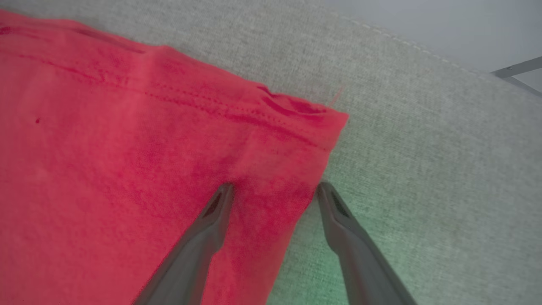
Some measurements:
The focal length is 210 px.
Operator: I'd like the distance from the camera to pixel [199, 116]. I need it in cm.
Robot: 12.1 centimetres
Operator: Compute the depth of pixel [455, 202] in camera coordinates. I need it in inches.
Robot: 4.8 inches
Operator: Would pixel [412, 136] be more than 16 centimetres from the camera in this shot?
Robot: nope
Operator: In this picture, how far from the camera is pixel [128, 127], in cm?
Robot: 11.3 centimetres
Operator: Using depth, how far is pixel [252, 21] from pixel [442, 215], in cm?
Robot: 16.1 centimetres
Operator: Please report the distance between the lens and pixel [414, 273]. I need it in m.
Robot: 0.120 metres
